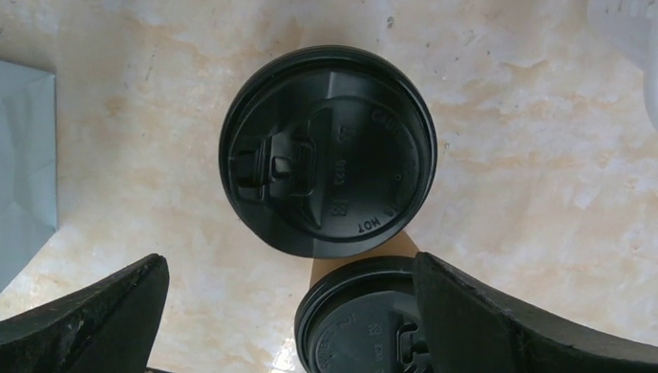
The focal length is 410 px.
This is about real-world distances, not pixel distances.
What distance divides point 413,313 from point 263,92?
0.390 feet

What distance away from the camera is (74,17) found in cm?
22.4

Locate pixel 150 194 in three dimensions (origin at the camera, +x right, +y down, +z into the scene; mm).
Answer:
(-119, 5, 268)

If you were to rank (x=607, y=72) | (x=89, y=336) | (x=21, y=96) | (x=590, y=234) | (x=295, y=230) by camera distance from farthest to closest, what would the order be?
(x=590, y=234), (x=607, y=72), (x=21, y=96), (x=295, y=230), (x=89, y=336)

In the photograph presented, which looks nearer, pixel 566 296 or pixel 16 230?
pixel 16 230

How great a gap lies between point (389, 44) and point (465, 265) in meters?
0.166

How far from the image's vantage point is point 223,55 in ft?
0.781

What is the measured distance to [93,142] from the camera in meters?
0.251

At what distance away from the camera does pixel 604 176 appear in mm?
285

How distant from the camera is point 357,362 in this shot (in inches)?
8.04

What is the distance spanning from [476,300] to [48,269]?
30.5 cm

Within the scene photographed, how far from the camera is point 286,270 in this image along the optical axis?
297 mm

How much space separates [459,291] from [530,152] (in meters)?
0.197

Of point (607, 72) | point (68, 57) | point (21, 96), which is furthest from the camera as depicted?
point (607, 72)

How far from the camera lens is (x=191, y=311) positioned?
1.006ft

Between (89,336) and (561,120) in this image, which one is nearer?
(89,336)

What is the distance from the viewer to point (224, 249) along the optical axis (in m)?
0.287

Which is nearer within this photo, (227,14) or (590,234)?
(227,14)

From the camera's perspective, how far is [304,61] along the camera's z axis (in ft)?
0.502

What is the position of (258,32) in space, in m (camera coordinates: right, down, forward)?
(-0.040, -0.087, 0.235)

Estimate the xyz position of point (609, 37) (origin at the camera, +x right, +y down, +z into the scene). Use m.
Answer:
(0.145, -0.077, 0.226)

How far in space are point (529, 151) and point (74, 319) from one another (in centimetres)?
26.9

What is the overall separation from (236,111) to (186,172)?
12.2 cm
